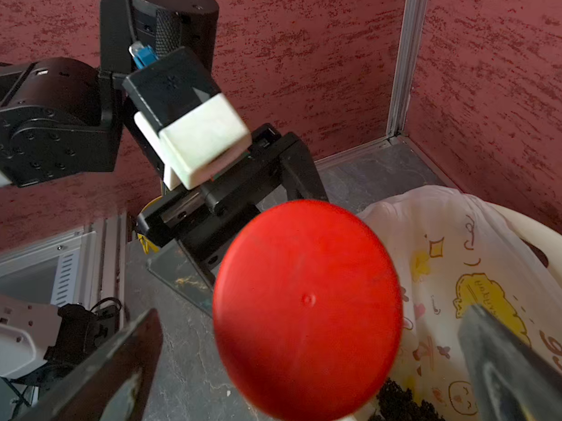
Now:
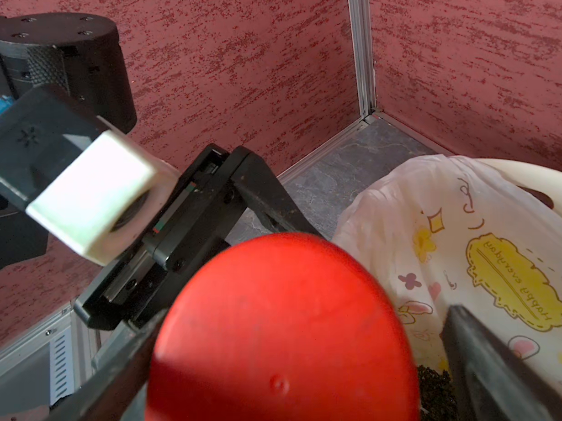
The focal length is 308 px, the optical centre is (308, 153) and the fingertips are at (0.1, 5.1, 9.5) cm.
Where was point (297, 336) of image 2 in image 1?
[326, 273]
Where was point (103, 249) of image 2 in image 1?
[196, 177]
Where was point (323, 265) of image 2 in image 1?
[353, 231]
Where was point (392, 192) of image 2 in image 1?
[403, 209]
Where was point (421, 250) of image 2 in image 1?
[416, 271]
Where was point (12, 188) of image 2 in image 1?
[154, 115]
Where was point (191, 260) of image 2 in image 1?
[231, 211]
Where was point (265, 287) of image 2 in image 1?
[310, 234]
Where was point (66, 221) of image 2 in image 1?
[183, 148]
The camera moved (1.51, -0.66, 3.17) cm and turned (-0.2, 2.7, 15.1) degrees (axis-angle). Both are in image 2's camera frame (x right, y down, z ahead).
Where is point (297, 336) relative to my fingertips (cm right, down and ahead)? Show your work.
Same point in image 1: (326, 273)
Lens distortion: small
With the camera's turn undone = (326, 273) rotated by (0.2, -2.7, -15.1) degrees = (342, 264)
Parallax in y = 264 − 336 = -72 px
Pixels from centre = 264 − 153 = 111 px
Depth = (focal length × move down − pixels from centre × move ahead) ÷ parallax = (308 × (-0.66) − 111 × 3.17) ÷ (-72) = (-203.28 − 351.87) ÷ (-72) = -555.15 ÷ (-72) = 7.7 cm
Right of the camera ≈ -0.3 cm
Down from the camera ≈ 4.3 cm
Offset = (right, down, depth) − fingertips = (-0.3, 4.3, 7.7) − (0.1, 5.1, 9.5) = (-0.4, -0.8, -1.8) cm
Would closing now pinch that exact spot? maybe
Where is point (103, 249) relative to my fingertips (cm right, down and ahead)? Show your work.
Same point in image 1: (196, 177)
Lens distortion: small
With the camera's turn undone = (196, 177) rotated by (0.2, -2.7, -15.1) degrees = (190, 207)
Parallax in x = 190 − 103 = 87 px
Pixels from centre = 190 − 308 = -118 px
Depth = (focal length × move right − pixels from centre × move ahead) ÷ parallax = (308 × 1.51 − (-118) × 3.17) ÷ 87 = (465.08 − (-374.06)) ÷ 87 = 839.14 ÷ 87 = 9.6 cm
Right of the camera ≈ -6.4 cm
Down from the camera ≈ 2.8 cm
Offset = (right, down, depth) − fingertips = (-6.4, 2.8, 9.6) − (0.1, 5.1, 9.5) = (-6.5, -2.3, 0.1) cm
Would closing now pinch that exact spot? no
